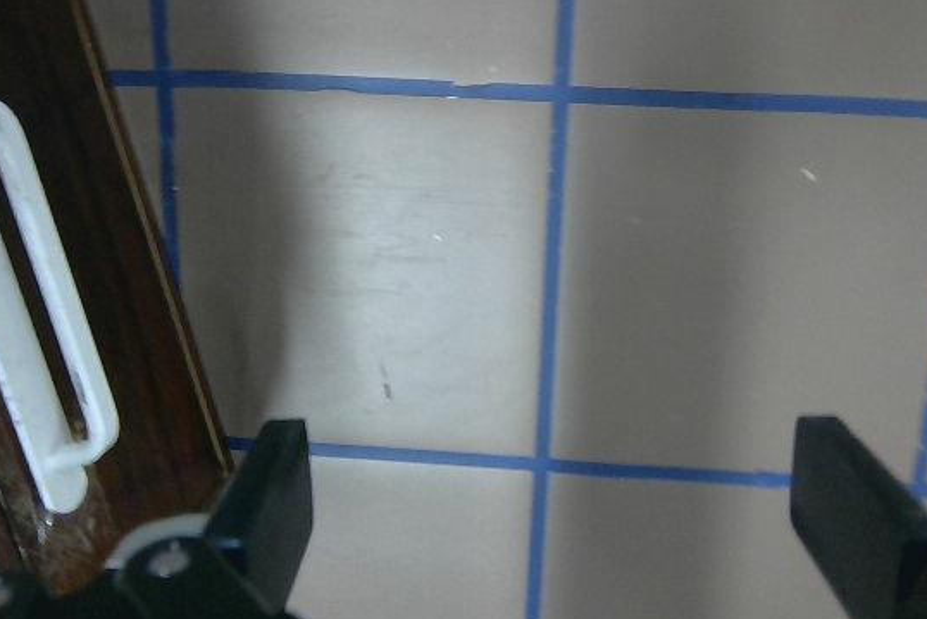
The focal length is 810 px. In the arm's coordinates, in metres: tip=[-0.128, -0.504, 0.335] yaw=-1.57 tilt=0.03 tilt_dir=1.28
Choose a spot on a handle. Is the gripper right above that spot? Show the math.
Handle: pixel (57, 457)
Spot straight below the gripper: (540, 195)
Gap right in the picture ≈ -0.213 m
Gap up in the picture ≈ -0.092 m
Picture right, in the arm's axes = (cos(yaw), sin(yaw)) = (cos(-1.57), sin(-1.57)) = (0.001, -1.000)
Picture up, in the arm's axes = (-sin(yaw), cos(yaw)) = (1.000, 0.001)
Move = gap right · picture right + gap up · picture up = -0.213 · (0.001, -1.000) + (-0.092) · (1.000, 0.001) = (-0.092, 0.213) m
New position = tip + move = (-0.128, -0.504) + (-0.092, 0.213) = (-0.220, -0.291) m
Length of the move = √((-0.092)² + 0.213²) = 0.232 m
Lined up (within 0.02 m)? 0.232 ≥ 0.02, so no
